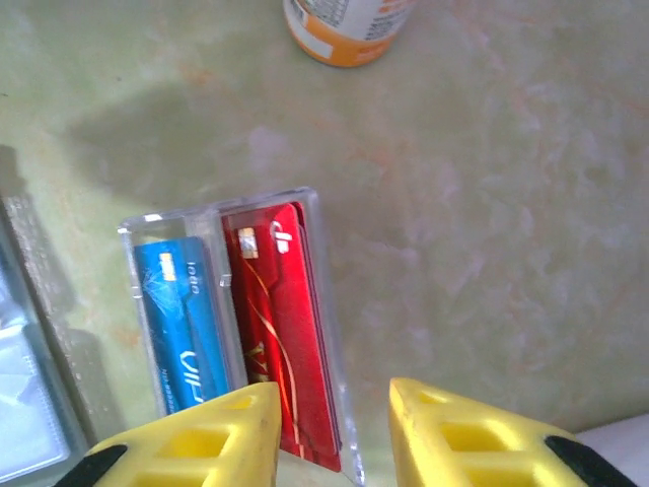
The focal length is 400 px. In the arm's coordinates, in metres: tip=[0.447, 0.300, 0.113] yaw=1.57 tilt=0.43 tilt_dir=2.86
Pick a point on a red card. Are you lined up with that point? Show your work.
Red card: at (284, 325)
Where the gripper would land: (319, 354)
Gap right in the image ≈ -0.011 m
Gap up in the image ≈ 0.008 m
Image right, in the arm's axes = (cos(yaw), sin(yaw)) = (cos(1.57), sin(1.57)) = (0.001, 1.000)
Image up, in the arm's axes = (-sin(yaw), cos(yaw)) = (-1.000, 0.001)
Move = gap right · image right + gap up · image up = -0.011 · (0.001, 1.000) + 0.008 · (-1.000, 0.001) = (-0.008, -0.011) m
New position = tip + move = (0.447, 0.300) + (-0.008, -0.011) = (0.439, 0.289) m
Length of the move = √((-0.008)² + (-0.011)²) = 0.014 m
Lined up (within 0.02 m)? 0.014 < 0.02, so yes
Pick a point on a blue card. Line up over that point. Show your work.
Blue card: at (183, 315)
Where the gripper would land: (319, 354)
Gap right in the image ≈ -0.049 m
Gap up in the image ≈ 0.010 m
Image right, in the arm's axes = (cos(yaw), sin(yaw)) = (cos(1.57), sin(1.57)) = (0.001, 1.000)
Image up, in the arm's axes = (-sin(yaw), cos(yaw)) = (-1.000, 0.001)
Move = gap right · image right + gap up · image up = -0.049 · (0.001, 1.000) + 0.010 · (-1.000, 0.001) = (-0.010, -0.049) m
New position = tip + move = (0.447, 0.300) + (-0.010, -0.049) = (0.437, 0.251) m
Length of the move = √((-0.010)² + (-0.049)²) = 0.050 m
Already lined up (within 0.02 m)? 0.050 ≥ 0.02, so no
